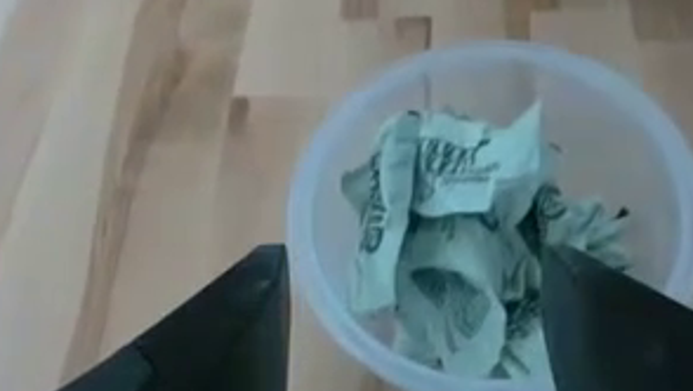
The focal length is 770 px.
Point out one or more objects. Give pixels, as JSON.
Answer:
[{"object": "clear round cup", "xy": [496, 257]}]

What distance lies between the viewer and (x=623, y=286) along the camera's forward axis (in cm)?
9.1

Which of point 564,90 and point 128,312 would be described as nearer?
point 564,90

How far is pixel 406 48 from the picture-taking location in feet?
1.108

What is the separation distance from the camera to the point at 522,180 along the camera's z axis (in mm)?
212

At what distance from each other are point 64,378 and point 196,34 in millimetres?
167

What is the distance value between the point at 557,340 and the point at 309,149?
0.125m

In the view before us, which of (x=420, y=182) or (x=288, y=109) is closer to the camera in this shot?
(x=420, y=182)

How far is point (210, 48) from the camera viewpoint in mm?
356

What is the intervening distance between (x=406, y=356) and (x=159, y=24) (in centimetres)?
23.6

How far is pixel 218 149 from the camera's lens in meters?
0.325

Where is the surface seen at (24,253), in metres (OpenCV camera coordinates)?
(-0.131, 0.023, 0.313)

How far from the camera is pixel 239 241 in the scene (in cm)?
30.0

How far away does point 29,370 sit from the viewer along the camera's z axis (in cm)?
28.6

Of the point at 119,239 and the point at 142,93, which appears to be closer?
the point at 119,239

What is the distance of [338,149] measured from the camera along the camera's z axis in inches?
8.49

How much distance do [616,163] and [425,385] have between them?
91mm

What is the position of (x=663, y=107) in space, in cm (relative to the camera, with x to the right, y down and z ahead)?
(12.6, -3.5, 30.1)
